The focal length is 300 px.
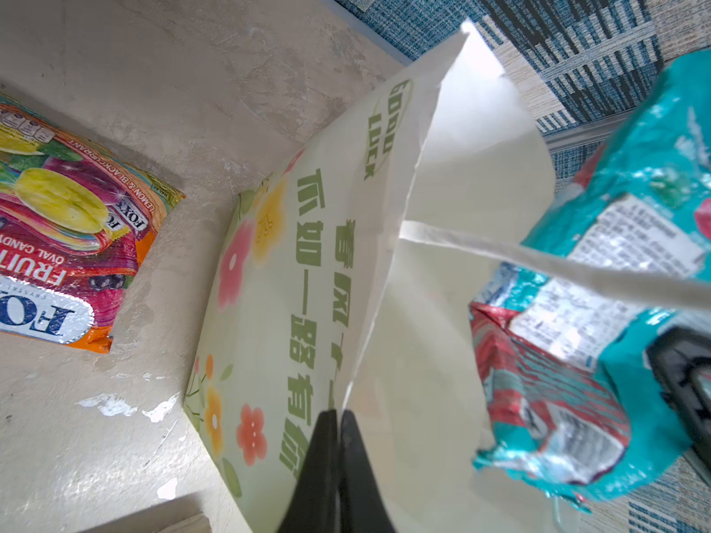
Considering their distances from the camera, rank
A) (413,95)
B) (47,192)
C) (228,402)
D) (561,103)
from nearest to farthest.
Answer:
1. (413,95)
2. (228,402)
3. (47,192)
4. (561,103)

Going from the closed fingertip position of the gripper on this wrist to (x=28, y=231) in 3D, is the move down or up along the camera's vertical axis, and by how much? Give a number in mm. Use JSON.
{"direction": "up", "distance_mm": 70}

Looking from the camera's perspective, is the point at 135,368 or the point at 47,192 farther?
the point at 135,368

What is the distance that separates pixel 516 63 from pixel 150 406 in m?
0.703

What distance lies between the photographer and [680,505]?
1.990 feet

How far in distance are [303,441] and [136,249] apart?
0.700ft

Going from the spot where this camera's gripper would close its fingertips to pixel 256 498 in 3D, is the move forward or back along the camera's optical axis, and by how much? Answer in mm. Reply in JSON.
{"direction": "forward", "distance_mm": 32}

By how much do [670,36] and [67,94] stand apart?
773mm

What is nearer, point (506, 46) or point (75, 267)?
point (75, 267)

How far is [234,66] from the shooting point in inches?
12.01

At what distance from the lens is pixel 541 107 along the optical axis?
2.131ft

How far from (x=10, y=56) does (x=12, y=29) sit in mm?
20

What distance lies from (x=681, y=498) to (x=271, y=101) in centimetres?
93.9

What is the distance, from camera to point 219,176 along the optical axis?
0.296m

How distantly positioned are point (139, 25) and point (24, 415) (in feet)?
1.034

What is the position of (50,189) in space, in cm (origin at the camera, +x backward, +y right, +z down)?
(-18.9, -21.0, -4.9)

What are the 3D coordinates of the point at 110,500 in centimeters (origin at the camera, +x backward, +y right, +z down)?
(-24.2, -20.6, 18.4)

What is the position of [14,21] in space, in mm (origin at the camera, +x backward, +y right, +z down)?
(-200, -256, -172)

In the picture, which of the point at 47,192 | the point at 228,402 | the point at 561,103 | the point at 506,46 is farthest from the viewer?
the point at 561,103

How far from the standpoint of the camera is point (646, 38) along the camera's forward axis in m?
0.478

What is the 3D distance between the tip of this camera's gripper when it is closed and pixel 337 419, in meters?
0.010

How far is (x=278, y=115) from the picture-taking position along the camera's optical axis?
33.7 cm

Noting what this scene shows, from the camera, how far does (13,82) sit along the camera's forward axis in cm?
20.0

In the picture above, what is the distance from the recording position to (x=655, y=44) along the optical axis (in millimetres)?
489

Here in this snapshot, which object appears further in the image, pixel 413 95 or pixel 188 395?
pixel 188 395

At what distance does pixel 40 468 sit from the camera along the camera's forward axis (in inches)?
8.43

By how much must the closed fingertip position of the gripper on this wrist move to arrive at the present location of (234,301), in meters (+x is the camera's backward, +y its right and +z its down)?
(-0.086, -0.068, -0.028)
